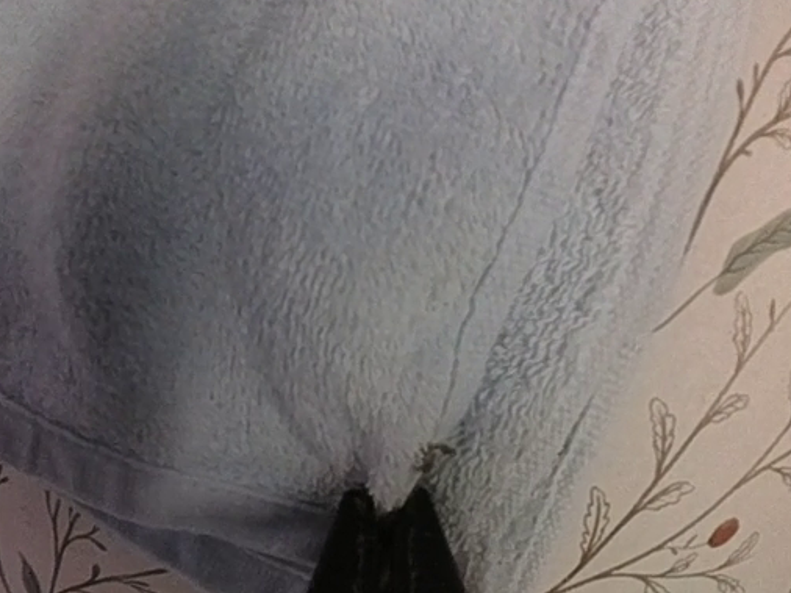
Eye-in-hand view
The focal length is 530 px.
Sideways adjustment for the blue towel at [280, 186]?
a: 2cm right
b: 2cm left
b: 2cm left
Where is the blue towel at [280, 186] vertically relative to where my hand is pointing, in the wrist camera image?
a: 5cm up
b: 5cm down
a: 5cm up
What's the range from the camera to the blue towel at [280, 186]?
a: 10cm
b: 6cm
a: 10cm
